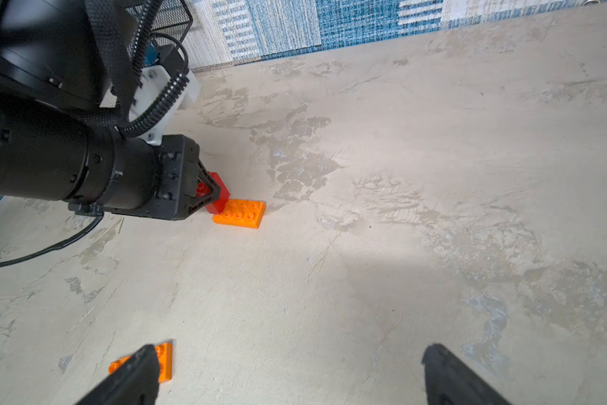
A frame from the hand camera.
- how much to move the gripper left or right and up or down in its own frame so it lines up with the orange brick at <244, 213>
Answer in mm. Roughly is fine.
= left by 62; down by 66
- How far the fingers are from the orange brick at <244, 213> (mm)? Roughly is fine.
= 254
